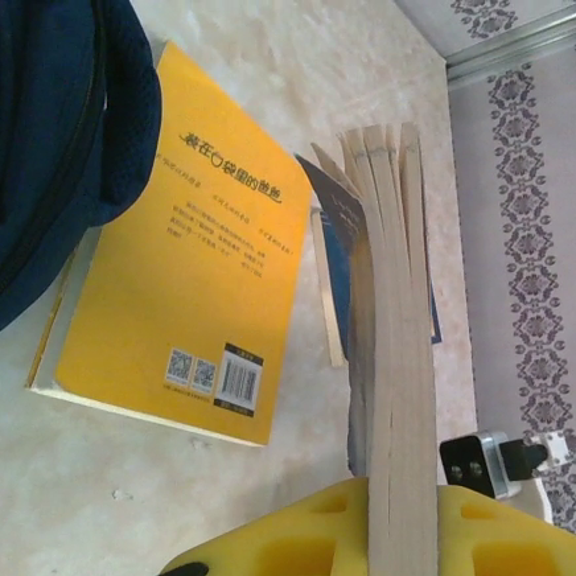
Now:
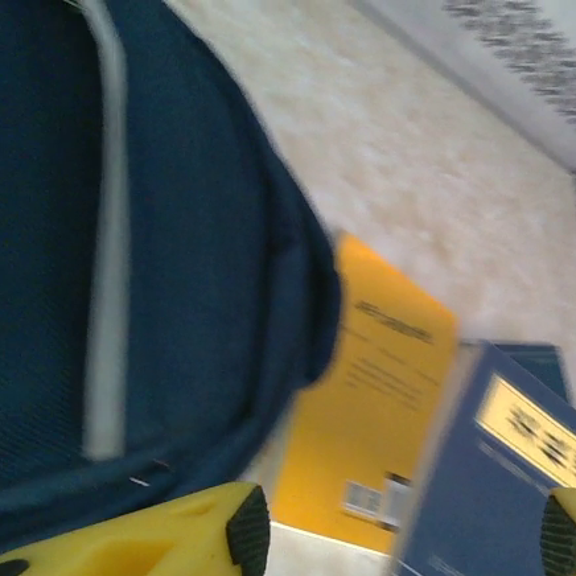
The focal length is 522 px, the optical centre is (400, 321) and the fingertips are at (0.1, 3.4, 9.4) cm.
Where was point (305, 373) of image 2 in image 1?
[100, 192]
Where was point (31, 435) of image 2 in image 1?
out of view
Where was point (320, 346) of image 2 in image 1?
[123, 157]
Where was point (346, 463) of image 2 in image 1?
[169, 326]
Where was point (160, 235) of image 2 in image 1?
out of view
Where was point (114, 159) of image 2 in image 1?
out of view
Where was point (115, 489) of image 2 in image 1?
out of view
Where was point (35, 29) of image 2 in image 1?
out of view
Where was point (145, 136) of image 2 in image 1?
out of view
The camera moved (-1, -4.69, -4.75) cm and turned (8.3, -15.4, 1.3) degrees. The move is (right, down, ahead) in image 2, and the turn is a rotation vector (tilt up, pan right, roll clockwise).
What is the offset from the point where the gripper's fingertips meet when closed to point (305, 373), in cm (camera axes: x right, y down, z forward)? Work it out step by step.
Match in image 1: (100, 192)
Lens distortion: small
With the camera's turn undone = (100, 192) rotated by (-8.3, 15.4, -1.3) degrees = (268, 284)
Disparity in y = 284 − 373 = -89 px
Pixels from centre = 284 − 321 = -37 px
Depth = (focal length × move down − pixels from centre × move ahead) ÷ disparity = (522 × (-4.69) − (-37) × (-4.75)) ÷ (-89) = (-2448.18 − 175.75) ÷ (-89) = -2623.93 ÷ (-89) = 29.5 cm
Right of the camera = (x − centre x) × depth ÷ focal length = (305 − 400) × 29.5 ÷ 522 = -5.4 cm
Down from the camera = (y − centre y) × depth ÷ focal length = (373 − 321) × 29.5 ÷ 522 = 2.9 cm
Offset = (right, down, depth) − fingertips = (-5.4, 2.9, 29.5) − (0.1, 3.4, 9.4) = (-5.5, -0.5, 20.1) cm
Is that point where the fingertips would close? no
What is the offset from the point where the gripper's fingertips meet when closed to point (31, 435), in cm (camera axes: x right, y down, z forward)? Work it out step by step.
Match in image 1: out of view, so can't triangulate
Estimated depth ≈ 16.9 cm
Right of the camera ≈ -12.2 cm
Down from the camera ≈ 3.7 cm
Offset = (right, down, depth) − fingertips = (-12.2, 3.7, 16.9) − (0.1, 3.4, 9.4) = (-12.3, 0.3, 7.5) cm
Is that point where the fingertips would close? no
